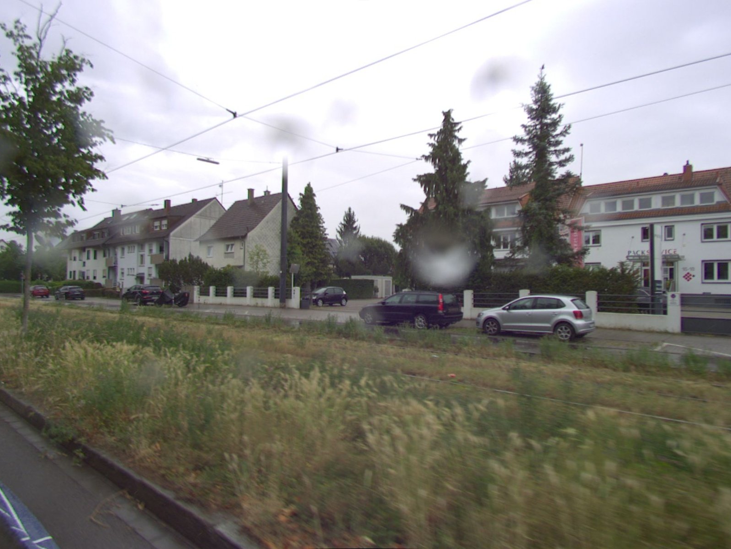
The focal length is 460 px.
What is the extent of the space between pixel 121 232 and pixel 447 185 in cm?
5253

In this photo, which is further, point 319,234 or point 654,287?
point 319,234

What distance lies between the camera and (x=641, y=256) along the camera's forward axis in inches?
1535

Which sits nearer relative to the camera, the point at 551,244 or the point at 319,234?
the point at 551,244

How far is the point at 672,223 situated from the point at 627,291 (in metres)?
24.9

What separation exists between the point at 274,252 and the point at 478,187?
25862 mm

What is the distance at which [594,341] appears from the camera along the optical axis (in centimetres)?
1557

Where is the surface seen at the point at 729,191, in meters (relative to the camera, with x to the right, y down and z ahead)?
(29.50, -6.57, 36.85)

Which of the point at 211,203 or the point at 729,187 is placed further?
the point at 211,203

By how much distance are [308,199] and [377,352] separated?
3547cm

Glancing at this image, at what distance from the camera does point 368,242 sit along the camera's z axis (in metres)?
72.2

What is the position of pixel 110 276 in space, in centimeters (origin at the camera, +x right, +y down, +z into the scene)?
(-3461, 31, 6201)

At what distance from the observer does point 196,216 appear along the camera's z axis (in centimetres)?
5417

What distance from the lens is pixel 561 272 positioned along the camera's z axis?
19849 millimetres

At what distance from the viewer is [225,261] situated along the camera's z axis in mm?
44522

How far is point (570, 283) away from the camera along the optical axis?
1942 centimetres

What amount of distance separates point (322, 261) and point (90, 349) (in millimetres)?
36479

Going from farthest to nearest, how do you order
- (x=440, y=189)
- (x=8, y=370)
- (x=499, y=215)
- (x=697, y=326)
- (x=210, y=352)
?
(x=499, y=215) → (x=440, y=189) → (x=697, y=326) → (x=210, y=352) → (x=8, y=370)

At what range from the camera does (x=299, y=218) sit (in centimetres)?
4556

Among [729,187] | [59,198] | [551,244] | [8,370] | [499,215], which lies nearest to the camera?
[8,370]

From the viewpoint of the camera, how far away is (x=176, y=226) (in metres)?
53.9

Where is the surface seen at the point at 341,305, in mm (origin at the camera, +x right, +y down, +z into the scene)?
(-1903, 2348, 35316)

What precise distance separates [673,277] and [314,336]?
36363 mm
